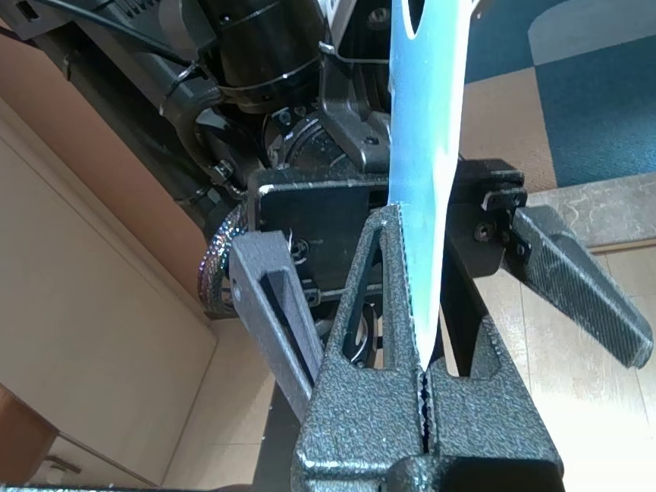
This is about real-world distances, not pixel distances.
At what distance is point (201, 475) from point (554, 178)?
119.6 cm

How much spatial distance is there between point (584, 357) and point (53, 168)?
115.8 cm

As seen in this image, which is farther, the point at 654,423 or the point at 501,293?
the point at 501,293

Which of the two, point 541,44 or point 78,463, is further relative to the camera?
point 541,44

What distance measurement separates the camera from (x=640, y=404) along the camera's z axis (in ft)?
2.858

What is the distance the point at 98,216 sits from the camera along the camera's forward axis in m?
1.112

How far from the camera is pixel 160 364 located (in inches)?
47.26

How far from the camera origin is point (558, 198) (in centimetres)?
127.4

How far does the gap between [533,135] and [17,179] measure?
4.451 feet

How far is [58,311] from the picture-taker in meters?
0.991

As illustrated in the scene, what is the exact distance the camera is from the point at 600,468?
0.837 metres

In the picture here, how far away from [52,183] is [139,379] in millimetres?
466

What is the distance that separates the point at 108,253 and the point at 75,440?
0.392 m

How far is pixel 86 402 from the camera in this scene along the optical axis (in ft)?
3.327

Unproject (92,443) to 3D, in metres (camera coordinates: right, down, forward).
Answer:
(-0.478, 0.400, 1.012)

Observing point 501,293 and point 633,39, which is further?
point 633,39

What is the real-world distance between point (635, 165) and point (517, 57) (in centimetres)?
79.0

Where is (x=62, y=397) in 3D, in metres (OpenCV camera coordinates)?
(-0.513, 0.294, 0.970)

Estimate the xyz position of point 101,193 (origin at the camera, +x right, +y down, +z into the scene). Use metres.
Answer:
(-0.504, -0.116, 1.117)

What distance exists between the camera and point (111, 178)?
1.085m

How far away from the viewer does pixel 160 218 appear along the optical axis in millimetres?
1164

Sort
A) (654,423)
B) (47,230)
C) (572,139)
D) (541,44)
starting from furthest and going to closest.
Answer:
(541,44) > (572,139) > (47,230) > (654,423)

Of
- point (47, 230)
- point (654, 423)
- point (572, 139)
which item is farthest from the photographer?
point (572, 139)
